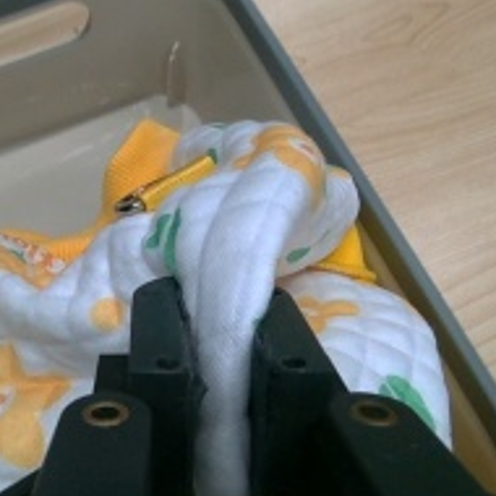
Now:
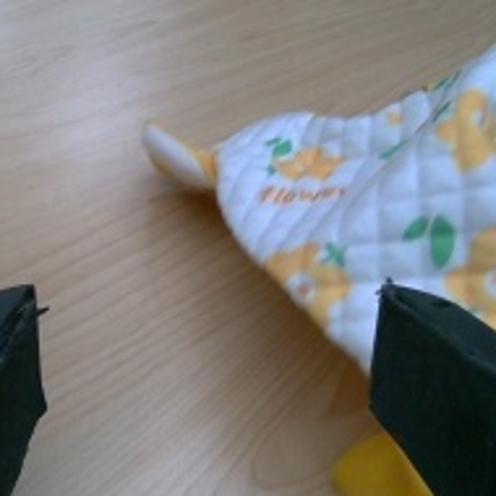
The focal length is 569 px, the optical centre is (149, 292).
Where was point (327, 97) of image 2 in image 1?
out of view
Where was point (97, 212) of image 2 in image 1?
[486, 244]
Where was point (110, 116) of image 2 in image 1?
[495, 115]
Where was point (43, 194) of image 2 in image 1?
[432, 214]
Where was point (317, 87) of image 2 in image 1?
out of view
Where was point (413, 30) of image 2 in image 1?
out of view
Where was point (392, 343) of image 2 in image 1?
on the gripper
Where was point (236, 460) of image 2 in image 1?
out of view
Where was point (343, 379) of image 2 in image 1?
out of view
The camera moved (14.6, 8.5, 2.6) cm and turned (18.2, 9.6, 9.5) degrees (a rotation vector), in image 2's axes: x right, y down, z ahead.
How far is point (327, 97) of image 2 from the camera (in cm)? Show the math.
Match in image 1: out of view, so can't triangulate
Depth ≈ 35.2 cm
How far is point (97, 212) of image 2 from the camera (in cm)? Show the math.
Match in image 1: (486, 244)
Lens distortion: small
Corrected for the turn = (486, 244) rotated by (-18.2, -9.6, -9.5) degrees = (373, 379)
Disparity in x = 373 - 97 = 276 px
Pixels from centre = 373 - 149 = 224 px
Depth = (focal length * move right - pixels from centre * move ahead) / disparity = (569 * 14.6 - 224 * 2.6) / 276 = (8307.4 - 582.4) / 276 = 7725 / 276 = 28.0 cm
